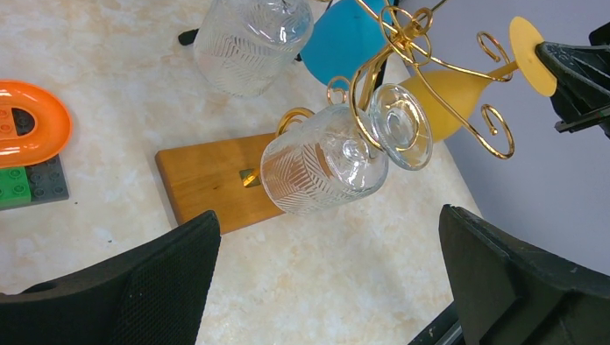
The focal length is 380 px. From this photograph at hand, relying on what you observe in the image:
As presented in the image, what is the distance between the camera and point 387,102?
0.749ft

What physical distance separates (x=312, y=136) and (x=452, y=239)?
0.136 metres

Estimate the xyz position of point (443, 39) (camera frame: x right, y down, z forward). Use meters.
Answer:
(0.342, -0.329, 0.908)

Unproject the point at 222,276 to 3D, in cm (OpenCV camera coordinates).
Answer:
(-10.0, 12.7, 47.3)

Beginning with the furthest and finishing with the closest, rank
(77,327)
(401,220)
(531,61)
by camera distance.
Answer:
(401,220) > (531,61) > (77,327)

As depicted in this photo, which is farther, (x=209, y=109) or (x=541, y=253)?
(x=209, y=109)

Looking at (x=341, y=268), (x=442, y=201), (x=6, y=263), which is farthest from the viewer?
(x=442, y=201)

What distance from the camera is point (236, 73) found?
28.1 cm

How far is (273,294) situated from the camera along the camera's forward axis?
501mm

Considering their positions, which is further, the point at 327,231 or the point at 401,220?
the point at 401,220

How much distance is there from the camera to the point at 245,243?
50.7 cm

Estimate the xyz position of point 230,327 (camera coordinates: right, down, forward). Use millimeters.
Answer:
(-87, 182, 456)

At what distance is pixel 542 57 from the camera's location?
31.8 cm

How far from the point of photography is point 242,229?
0.512 metres

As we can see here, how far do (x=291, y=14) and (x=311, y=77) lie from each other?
462 mm

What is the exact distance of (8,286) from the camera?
0.365m

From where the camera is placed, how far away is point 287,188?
0.273 m

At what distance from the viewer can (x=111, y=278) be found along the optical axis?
0.277 ft

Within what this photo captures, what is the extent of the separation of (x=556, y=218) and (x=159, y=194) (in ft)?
2.655

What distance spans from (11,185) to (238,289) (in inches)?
10.09

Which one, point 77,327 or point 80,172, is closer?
point 77,327

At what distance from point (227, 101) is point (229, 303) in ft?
0.953
